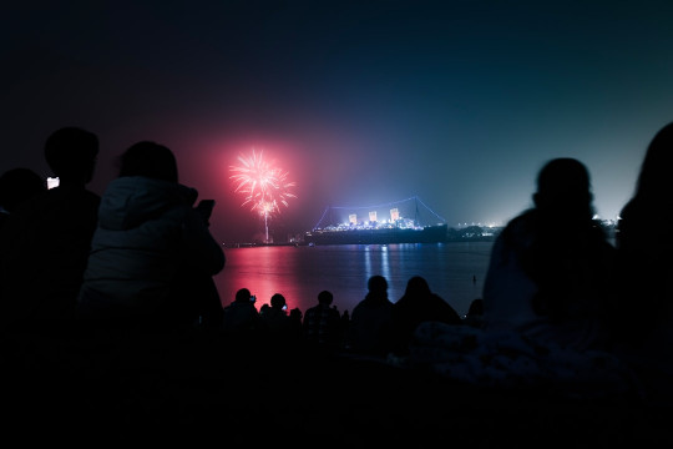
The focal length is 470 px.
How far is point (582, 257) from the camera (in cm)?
183.6
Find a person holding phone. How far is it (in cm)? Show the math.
Pixel: (150, 251)
Opposite edges: (147, 141), (152, 331)
Size in the image = sqrt((152 - 147)^2 + (331 - 141)^2) = 190 px
True size ≈ 90.5 cm
Depth = focal length * true size / size in the image = 470 * 90.5 / 190 = 223.9 cm
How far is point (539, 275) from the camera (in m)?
1.830
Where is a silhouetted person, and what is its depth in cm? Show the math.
Pixel: (553, 263)
Opposite edges: (544, 338), (566, 159)
Size in the image = sqrt((566 - 544)^2 + (338 - 159)^2) = 180 px
True size ≈ 72.5 cm
Depth = focal length * true size / size in the image = 470 * 72.5 / 180 = 189.3 cm
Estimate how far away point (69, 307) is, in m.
2.348
